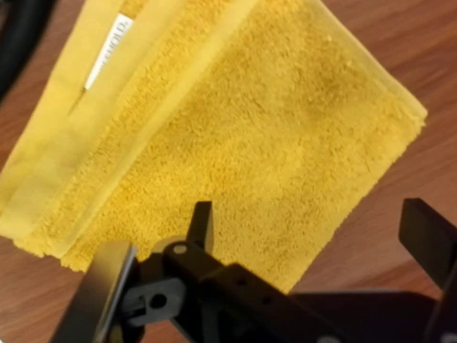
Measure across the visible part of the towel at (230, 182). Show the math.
True span ≈ 15.6 cm
Edge pixels: (101, 72), (316, 255)
Span in pixels = √((316 - 101)² + (255 - 72)²) = 282 px
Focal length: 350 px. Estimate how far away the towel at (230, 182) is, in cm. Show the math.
Distance from the camera = focal length · true span / span in pixels = 350 · 15.6 / 282 = 19.4 cm
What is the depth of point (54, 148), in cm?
16.6
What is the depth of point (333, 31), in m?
0.167
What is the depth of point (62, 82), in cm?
17.0
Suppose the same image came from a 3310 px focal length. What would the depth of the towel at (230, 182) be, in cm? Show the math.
Distance from the camera = focal length · true span / span in pixels = 3310 · 15.6 / 282 = 183.1 cm
